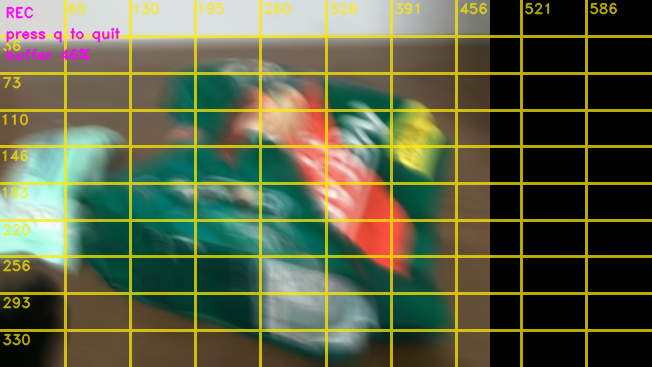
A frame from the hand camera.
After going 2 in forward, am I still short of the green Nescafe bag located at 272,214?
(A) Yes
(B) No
(A)
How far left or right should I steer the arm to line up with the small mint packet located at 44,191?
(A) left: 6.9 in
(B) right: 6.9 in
(A)
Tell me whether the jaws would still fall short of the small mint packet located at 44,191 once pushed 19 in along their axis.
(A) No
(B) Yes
(A)
